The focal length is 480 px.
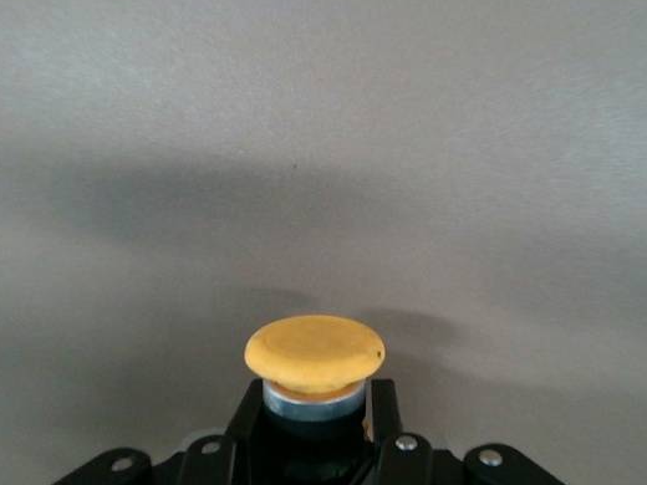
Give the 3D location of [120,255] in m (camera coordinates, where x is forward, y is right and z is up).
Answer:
(0.210, -0.086, -0.005)

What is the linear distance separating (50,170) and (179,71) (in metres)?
0.07

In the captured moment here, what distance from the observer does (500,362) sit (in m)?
0.18

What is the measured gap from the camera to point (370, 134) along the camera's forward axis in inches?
7.07

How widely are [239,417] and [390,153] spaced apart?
0.10m

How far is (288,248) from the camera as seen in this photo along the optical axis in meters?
0.19

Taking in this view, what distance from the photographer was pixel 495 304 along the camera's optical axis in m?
0.18

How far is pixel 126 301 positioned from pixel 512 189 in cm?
16.5

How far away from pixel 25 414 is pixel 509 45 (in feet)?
0.86

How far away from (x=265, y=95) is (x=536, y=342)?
0.14 m

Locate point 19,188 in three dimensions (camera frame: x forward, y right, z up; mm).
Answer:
(216, -132, 24)

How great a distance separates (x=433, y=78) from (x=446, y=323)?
0.306 feet

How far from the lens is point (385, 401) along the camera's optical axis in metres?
0.14

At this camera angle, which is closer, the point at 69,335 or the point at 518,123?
the point at 518,123

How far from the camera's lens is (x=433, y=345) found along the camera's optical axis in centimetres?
18.8

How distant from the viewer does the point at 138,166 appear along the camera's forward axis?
0.661ft

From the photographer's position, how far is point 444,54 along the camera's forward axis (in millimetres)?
172

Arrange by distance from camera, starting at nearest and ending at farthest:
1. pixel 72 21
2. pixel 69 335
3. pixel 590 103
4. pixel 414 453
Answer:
1. pixel 414 453
2. pixel 590 103
3. pixel 72 21
4. pixel 69 335

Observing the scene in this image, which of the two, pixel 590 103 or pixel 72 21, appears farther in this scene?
pixel 72 21

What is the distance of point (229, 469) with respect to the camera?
11.1cm

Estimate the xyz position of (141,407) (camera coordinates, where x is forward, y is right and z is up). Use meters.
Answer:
(0.218, -0.080, -0.072)

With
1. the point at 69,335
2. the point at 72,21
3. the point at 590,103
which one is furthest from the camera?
the point at 69,335
